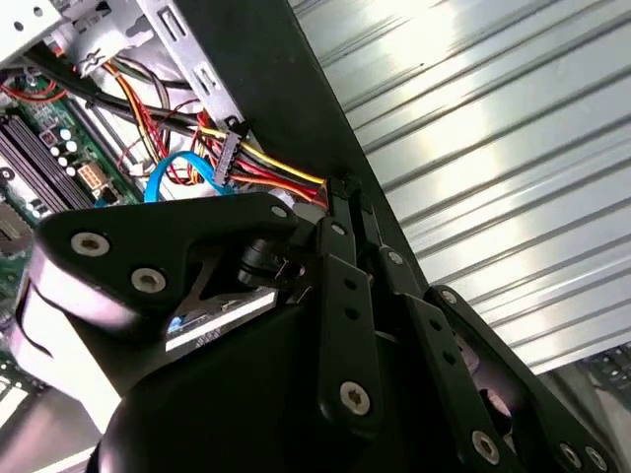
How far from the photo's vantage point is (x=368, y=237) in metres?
0.133

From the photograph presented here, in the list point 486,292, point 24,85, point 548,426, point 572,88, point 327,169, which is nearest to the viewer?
point 548,426

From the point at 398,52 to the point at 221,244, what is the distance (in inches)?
10.38

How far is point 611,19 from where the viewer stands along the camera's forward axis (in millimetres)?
292

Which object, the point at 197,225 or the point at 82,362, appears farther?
the point at 197,225

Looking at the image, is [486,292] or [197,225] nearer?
[197,225]

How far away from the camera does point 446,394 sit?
7.3cm

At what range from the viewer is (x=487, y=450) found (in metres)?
0.066

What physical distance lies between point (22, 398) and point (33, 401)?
0.011 metres

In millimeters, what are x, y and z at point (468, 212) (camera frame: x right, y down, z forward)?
(144, -21, 363)

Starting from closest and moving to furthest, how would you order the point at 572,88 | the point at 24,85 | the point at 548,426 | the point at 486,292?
1. the point at 548,426
2. the point at 24,85
3. the point at 572,88
4. the point at 486,292

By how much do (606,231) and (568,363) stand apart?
165 mm

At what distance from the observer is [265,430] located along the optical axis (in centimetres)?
6.1

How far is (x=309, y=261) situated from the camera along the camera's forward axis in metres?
0.105

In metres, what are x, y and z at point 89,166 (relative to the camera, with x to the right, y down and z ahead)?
(-0.179, -0.054, 0.307)

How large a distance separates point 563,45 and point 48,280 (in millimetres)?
368

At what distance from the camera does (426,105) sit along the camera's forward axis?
1.045ft

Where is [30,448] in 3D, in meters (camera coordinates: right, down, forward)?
(-0.244, 0.185, 0.332)

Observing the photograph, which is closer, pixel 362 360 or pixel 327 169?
pixel 362 360

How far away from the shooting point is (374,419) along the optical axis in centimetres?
6.2

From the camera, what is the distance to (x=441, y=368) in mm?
79

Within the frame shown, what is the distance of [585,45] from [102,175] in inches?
15.58

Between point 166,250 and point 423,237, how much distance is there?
1.066 ft
